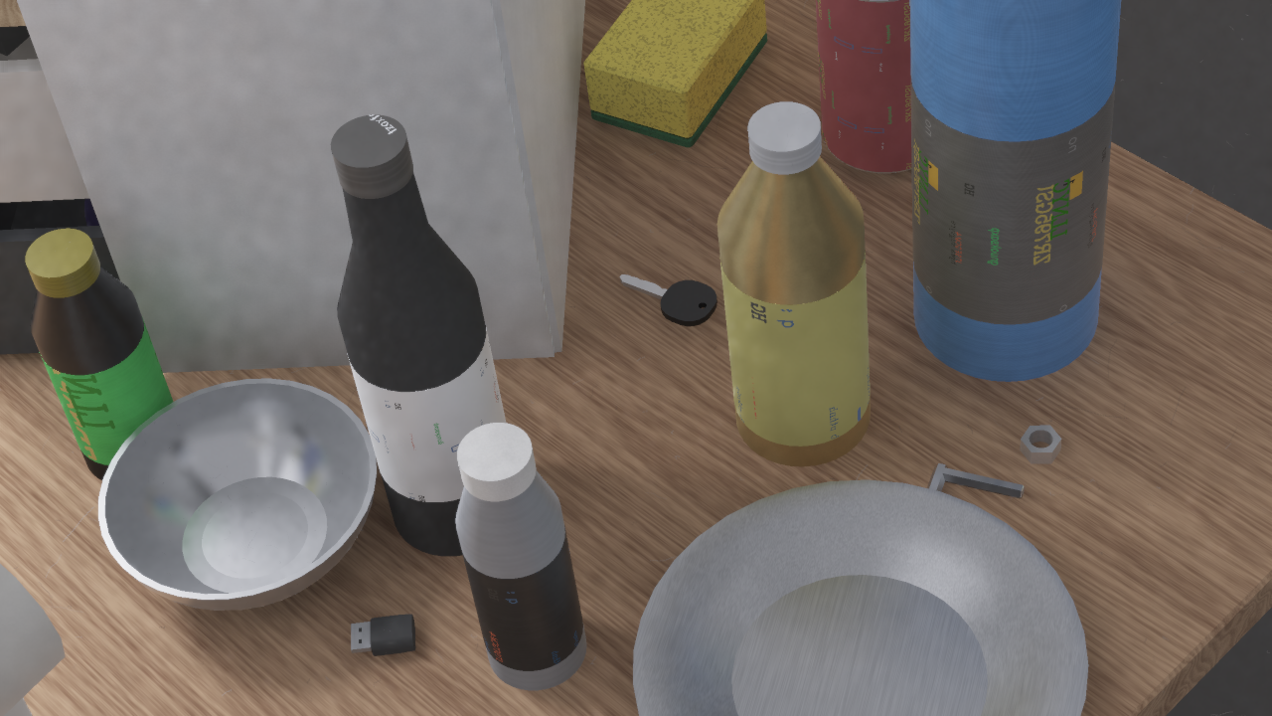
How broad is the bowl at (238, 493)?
123 mm
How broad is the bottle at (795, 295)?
62 mm
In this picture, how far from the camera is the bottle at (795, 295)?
1025 mm
